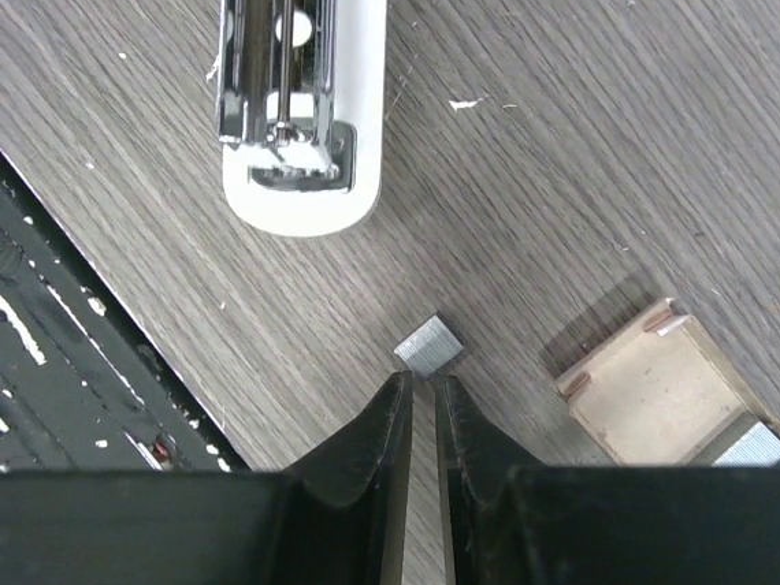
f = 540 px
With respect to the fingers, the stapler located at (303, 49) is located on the left.
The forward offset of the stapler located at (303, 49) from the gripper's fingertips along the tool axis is 0.4 inches.
